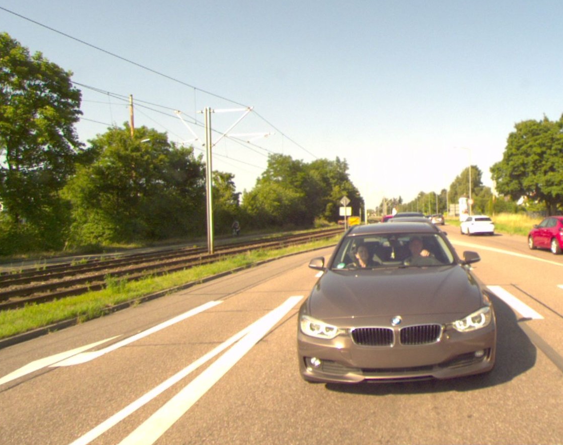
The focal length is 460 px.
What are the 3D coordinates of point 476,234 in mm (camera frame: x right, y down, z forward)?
(13053, 820, 28026)

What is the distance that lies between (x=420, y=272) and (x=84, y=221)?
36386mm

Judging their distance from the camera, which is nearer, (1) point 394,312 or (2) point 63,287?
(1) point 394,312

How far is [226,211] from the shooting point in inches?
1974

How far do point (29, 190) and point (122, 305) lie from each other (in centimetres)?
2040

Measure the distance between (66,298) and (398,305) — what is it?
10.6 metres

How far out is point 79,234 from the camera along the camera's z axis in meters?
34.4

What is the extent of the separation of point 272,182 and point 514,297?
6923 centimetres

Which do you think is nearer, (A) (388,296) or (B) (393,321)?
(B) (393,321)

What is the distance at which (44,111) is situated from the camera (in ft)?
88.7

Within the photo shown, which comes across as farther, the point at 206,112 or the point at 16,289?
the point at 206,112

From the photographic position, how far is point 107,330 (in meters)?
8.63

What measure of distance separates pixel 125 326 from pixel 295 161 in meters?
66.6

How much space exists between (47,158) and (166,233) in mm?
12560

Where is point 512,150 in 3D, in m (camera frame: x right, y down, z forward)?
(29.98, -9.37, 53.39)

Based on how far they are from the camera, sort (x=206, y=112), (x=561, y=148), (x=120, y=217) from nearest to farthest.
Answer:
(x=206, y=112) < (x=120, y=217) < (x=561, y=148)

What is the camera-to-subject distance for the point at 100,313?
9.54m

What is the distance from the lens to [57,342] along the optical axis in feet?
26.7

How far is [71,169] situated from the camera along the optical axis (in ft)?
103

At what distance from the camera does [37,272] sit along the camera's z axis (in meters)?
20.1

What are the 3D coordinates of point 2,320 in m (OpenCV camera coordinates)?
(-4.67, 1.75, 9.87)

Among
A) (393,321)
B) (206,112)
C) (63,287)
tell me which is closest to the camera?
(393,321)

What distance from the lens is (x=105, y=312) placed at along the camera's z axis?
968cm
